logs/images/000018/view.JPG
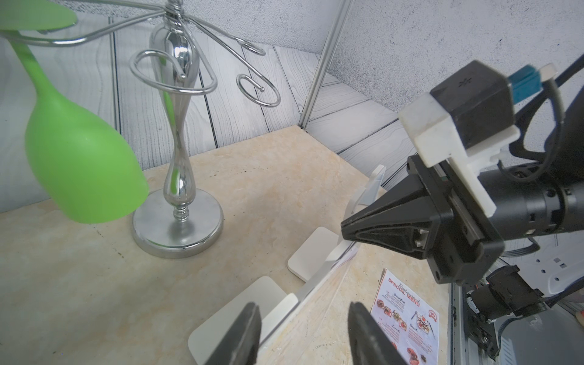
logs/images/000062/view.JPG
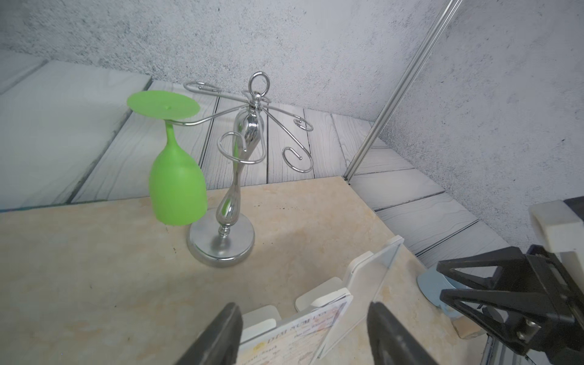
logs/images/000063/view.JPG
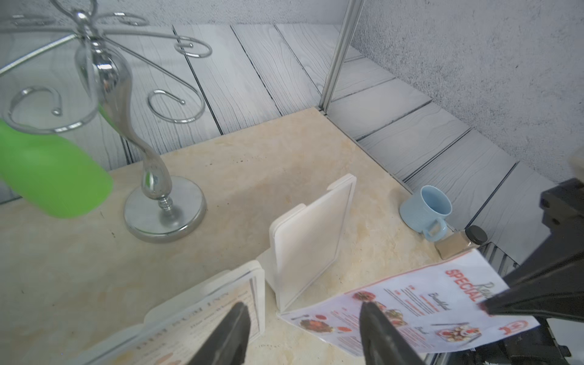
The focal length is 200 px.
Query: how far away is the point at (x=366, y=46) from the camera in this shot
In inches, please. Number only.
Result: 25.5
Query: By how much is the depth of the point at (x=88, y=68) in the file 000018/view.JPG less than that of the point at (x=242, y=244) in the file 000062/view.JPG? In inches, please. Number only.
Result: 6.5
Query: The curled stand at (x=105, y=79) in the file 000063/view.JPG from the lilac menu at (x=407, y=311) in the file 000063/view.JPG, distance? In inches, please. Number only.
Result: 14.9
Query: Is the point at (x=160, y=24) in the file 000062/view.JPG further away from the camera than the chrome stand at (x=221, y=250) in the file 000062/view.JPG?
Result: no
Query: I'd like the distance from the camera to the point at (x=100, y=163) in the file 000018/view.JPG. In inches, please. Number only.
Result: 7.6
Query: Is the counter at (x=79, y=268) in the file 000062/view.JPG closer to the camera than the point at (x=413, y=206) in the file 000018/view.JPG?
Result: no
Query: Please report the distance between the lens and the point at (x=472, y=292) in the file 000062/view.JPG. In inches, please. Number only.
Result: 8.2
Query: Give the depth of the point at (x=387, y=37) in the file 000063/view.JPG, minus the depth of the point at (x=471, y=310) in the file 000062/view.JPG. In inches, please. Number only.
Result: 15.2
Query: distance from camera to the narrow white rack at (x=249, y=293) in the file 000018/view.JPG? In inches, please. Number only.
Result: 13.4
